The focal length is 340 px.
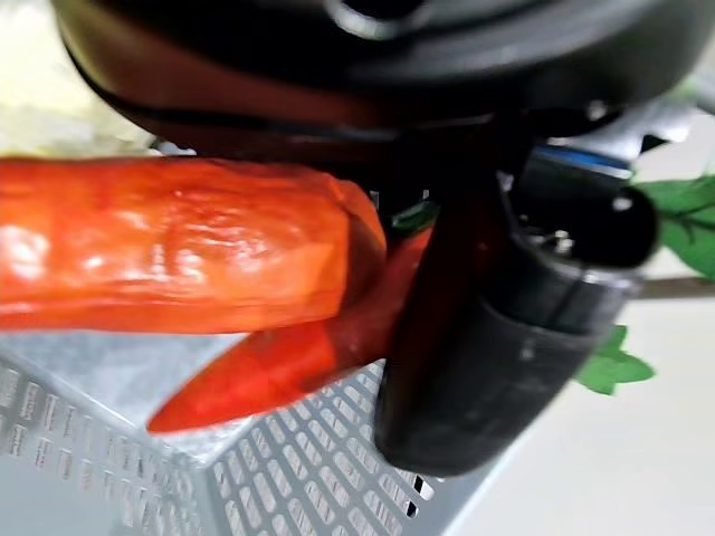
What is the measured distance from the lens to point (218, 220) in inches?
2.41

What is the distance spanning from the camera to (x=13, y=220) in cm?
6.6

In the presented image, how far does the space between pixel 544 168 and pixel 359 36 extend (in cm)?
3.3

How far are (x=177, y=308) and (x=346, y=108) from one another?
4.8 centimetres

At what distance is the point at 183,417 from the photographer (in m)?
0.113

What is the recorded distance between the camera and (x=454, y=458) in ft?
0.272

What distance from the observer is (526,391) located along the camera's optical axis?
0.208ft

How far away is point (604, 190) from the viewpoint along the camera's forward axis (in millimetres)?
54

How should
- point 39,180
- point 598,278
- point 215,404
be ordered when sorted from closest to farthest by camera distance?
point 598,278 < point 39,180 < point 215,404

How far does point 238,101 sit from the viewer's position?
6.1 centimetres

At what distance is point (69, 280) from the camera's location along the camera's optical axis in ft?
0.219

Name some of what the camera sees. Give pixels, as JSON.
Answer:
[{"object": "red pepper", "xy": [279, 356]}, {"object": "carrot", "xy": [167, 246]}]

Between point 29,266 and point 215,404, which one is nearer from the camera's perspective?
point 29,266

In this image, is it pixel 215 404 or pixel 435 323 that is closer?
pixel 435 323

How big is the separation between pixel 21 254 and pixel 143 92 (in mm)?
40

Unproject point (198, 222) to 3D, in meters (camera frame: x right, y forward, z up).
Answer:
(-0.032, 0.062, 0.011)

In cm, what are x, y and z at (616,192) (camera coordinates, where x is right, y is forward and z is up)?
(3.9, 5.4, 1.5)

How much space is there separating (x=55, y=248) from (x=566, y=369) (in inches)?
3.92
